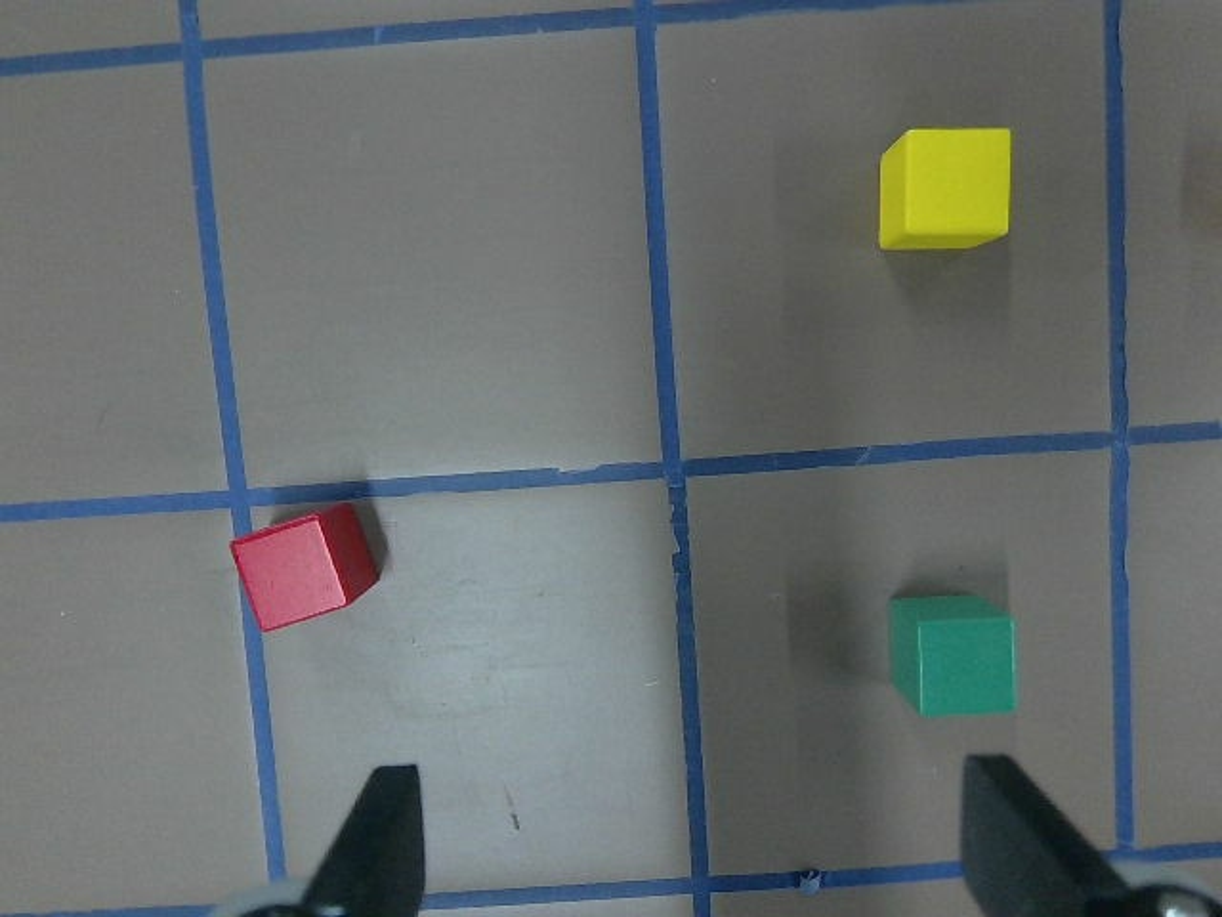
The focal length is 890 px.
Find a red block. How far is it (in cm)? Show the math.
Location: (302, 568)
Endpoints: (245, 587), (366, 546)
Apparent size = √((366 - 245)² + (587 - 546)²) = 128 px
Real size ≈ 6.3 cm
Distance from the camera = focal length × real size / apparent size = 890 × 6.3 / 128 = 43.8 cm
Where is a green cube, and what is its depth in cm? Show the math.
Location: (951, 640)
Endpoints: (890, 658), (1014, 653)
Apparent size = √((1014 - 890)² + (658 - 653)²) = 124 px
Real size ≈ 6.3 cm
Distance from the camera = focal length × real size / apparent size = 890 × 6.3 / 124 = 45.2 cm
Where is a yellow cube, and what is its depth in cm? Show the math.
Location: (944, 176)
Endpoints: (881, 189), (1009, 189)
Apparent size = 1009 - 881 = 128 px
Real size ≈ 6.0 cm
Distance from the camera = focal length × real size / apparent size = 890 × 6.0 / 128 = 41.7 cm
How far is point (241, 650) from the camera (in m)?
0.495
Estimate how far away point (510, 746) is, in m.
0.497
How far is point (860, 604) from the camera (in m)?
0.487
